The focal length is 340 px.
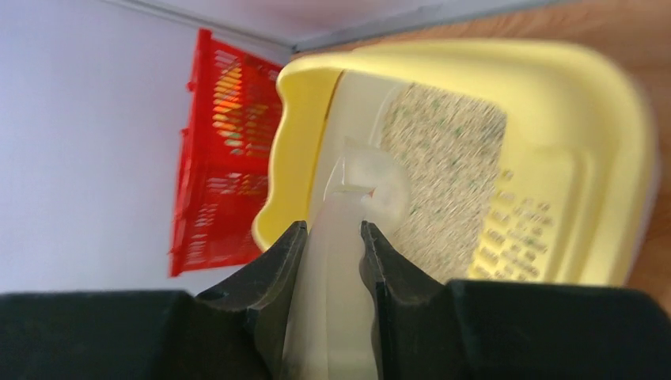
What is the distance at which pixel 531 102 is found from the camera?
0.547 ft

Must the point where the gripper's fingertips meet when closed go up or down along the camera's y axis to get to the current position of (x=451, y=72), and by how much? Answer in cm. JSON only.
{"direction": "up", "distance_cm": 9.0}

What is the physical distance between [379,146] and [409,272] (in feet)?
1.25

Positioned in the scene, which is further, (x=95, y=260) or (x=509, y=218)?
(x=95, y=260)

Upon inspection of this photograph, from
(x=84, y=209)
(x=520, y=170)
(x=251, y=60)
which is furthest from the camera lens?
(x=84, y=209)

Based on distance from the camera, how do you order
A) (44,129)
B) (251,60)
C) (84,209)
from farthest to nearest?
(84,209) → (44,129) → (251,60)

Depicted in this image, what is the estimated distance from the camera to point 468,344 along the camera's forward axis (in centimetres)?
3.4

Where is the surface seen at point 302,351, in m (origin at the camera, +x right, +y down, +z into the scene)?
(-0.008, 0.045, 0.094)

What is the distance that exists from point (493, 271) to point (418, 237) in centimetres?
18.9

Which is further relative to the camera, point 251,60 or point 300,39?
point 300,39

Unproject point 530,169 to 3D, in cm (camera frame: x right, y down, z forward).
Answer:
(9.9, -1.0, 16.8)

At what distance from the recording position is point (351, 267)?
0.390 feet

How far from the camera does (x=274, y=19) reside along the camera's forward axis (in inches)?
28.58

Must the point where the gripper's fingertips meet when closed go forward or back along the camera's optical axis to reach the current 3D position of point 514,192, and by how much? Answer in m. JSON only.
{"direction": "forward", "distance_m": 0.029}

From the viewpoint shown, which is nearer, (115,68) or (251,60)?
(251,60)

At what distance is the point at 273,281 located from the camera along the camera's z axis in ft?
0.27

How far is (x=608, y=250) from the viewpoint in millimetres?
148

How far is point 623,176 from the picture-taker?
14.4cm

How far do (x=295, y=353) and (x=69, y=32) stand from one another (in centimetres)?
97.7

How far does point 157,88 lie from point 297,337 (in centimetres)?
93.2

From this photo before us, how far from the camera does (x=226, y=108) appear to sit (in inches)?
21.08

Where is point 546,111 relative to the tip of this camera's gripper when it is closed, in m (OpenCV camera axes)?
(0.108, -0.055, 0.012)

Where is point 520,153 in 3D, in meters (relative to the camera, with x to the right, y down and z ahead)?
(0.096, -0.017, 0.172)

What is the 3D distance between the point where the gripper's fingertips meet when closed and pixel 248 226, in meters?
0.54

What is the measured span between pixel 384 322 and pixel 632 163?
14.5 centimetres

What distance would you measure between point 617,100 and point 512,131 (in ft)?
0.14

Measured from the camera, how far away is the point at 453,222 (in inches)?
13.09
